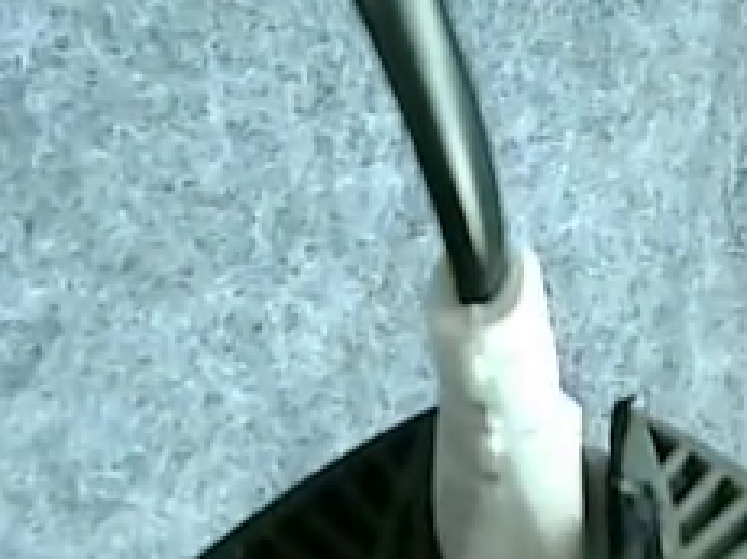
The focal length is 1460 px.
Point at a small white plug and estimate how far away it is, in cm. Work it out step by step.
Pixel: (509, 431)
Edge pixels: (433, 498), (585, 490)
Span in the image = sqrt((585 - 433)**2 + (498 - 490)**2) = 152 px
Actual span ~ 1.2 cm
Depth = focal length * actual span / span in the image = 1460 * 1.2 / 152 = 11.5 cm
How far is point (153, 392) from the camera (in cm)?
15.9
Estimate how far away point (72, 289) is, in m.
0.153
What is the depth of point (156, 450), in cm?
16.1
